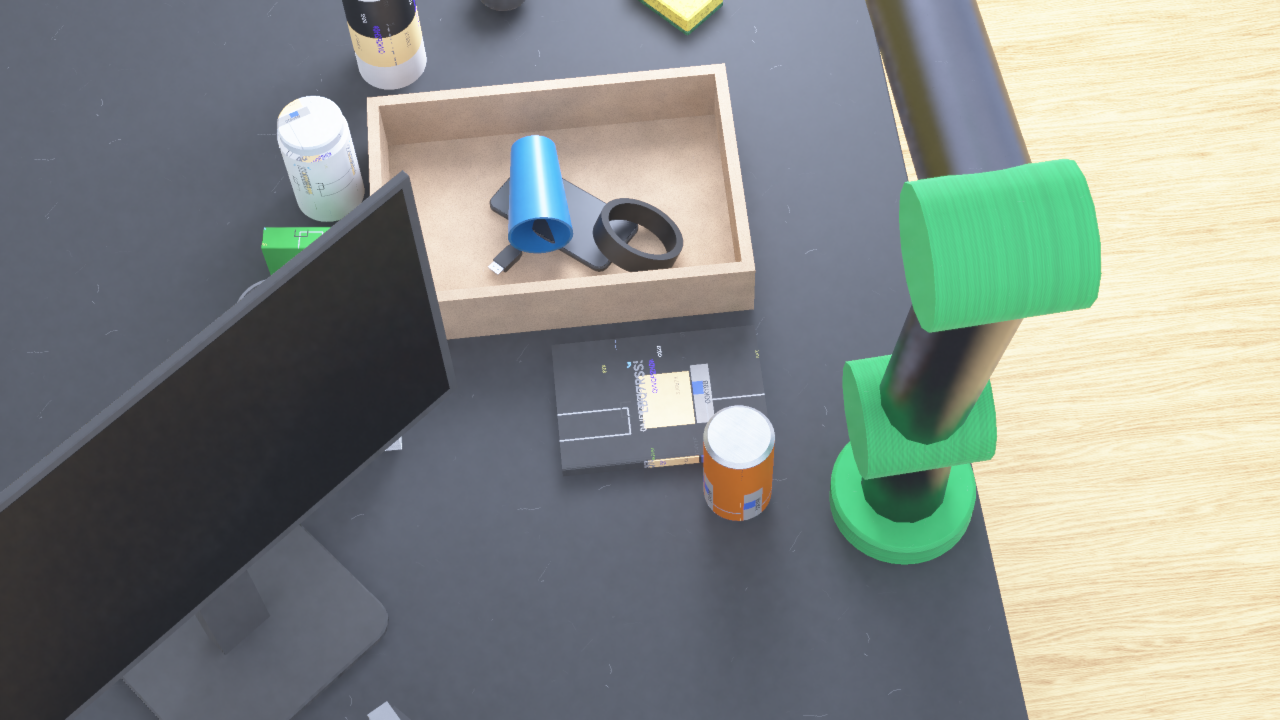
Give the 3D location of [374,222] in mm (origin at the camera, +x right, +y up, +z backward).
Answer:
(-207, 107, -1553)

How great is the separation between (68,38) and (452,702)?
92.0 cm

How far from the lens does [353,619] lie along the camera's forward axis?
6.162ft

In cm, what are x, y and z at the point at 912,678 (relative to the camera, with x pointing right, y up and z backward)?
(25.3, -29.5, -184.3)

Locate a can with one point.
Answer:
[738, 462]

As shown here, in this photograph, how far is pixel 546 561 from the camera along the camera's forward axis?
1912 mm

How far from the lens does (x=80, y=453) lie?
145.3 centimetres

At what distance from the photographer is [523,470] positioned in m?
1.96

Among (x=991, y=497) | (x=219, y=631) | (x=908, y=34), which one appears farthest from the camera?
(x=991, y=497)

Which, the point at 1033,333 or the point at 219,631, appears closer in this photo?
the point at 219,631

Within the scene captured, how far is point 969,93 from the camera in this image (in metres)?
1.42

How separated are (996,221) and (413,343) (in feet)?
1.95

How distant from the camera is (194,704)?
1841mm

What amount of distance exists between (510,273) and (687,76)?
0.921 feet

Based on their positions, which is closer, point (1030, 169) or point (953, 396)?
point (1030, 169)

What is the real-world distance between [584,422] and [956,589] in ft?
1.30

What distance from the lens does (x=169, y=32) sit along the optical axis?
2245mm

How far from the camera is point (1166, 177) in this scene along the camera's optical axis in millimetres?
2892
